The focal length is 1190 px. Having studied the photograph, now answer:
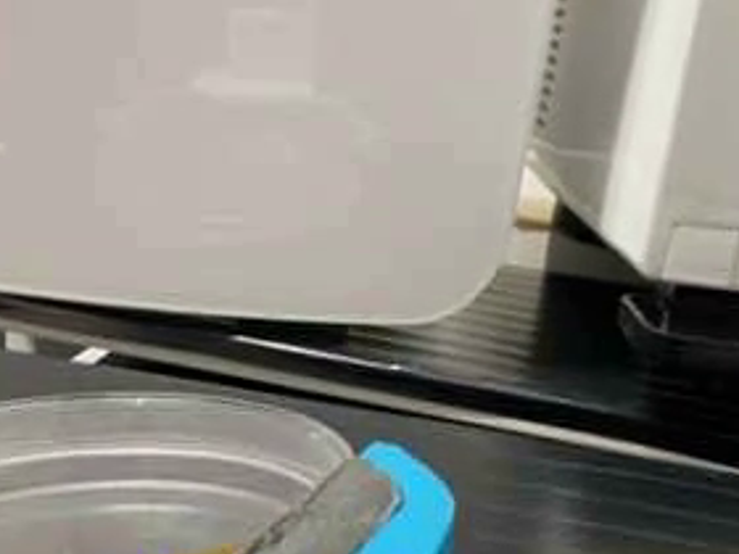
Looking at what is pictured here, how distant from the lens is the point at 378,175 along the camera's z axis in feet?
1.152

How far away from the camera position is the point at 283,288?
1.192 feet

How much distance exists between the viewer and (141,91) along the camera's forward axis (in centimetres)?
34.8

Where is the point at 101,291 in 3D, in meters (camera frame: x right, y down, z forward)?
(-0.082, 0.005, 0.366)

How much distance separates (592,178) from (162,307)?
0.142m

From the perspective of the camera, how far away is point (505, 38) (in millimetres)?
338

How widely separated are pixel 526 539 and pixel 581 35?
8.46 inches

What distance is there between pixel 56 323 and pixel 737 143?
0.692ft

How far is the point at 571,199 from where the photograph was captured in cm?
41.3

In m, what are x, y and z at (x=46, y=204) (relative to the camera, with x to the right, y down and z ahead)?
(-0.096, -0.021, 0.360)

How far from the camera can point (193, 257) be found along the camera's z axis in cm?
36.1

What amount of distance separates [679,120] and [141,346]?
176 mm

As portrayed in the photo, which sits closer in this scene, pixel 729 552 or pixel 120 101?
pixel 729 552

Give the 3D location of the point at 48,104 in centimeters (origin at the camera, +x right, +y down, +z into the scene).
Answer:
(-9.3, -5.0, 35.2)

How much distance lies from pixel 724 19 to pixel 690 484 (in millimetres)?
118

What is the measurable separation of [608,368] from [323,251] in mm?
105

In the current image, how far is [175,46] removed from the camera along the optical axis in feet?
1.128

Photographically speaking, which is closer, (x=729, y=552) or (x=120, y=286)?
(x=729, y=552)

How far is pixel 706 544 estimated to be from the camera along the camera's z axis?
25.5cm

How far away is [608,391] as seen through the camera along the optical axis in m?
0.367
